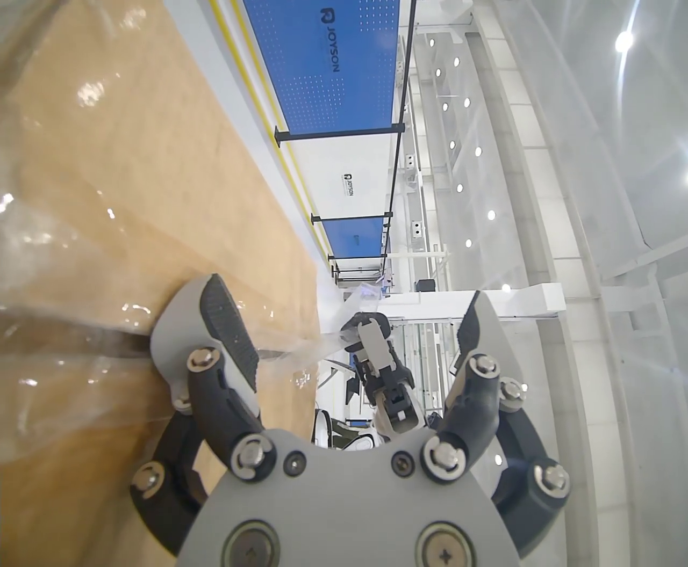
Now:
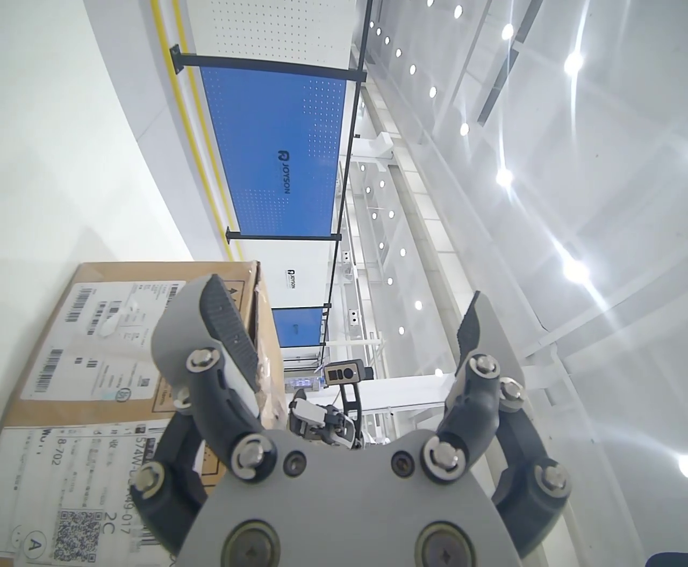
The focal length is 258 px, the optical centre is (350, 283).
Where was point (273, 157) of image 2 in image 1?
[315, 19]
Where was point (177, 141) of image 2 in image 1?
[200, 16]
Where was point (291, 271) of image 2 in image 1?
[348, 176]
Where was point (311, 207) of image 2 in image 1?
[367, 89]
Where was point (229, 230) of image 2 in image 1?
[277, 130]
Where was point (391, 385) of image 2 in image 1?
[453, 297]
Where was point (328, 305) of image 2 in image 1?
[389, 214]
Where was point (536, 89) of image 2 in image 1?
out of view
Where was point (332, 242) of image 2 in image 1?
[393, 136]
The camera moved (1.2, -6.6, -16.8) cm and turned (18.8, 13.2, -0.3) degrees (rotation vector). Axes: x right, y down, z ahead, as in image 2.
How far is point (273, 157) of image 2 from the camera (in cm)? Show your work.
Same point in image 1: (315, 19)
Lens distortion: too large to triangulate
Depth ≈ 200.9 cm
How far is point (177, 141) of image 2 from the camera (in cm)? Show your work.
Same point in image 1: (200, 16)
Lens distortion: too large to triangulate
Depth ≈ 155.8 cm
